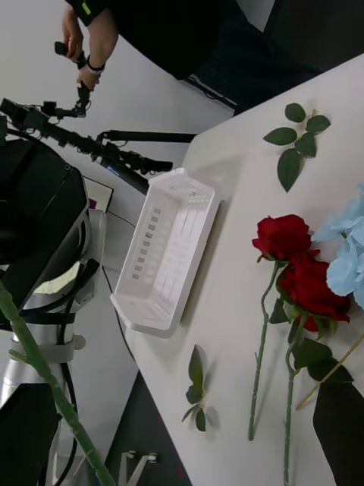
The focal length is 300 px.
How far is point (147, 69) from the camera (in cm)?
218.3
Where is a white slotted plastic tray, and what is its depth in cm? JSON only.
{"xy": [167, 250], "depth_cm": 86.6}
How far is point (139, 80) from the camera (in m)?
2.179
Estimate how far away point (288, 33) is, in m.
2.132
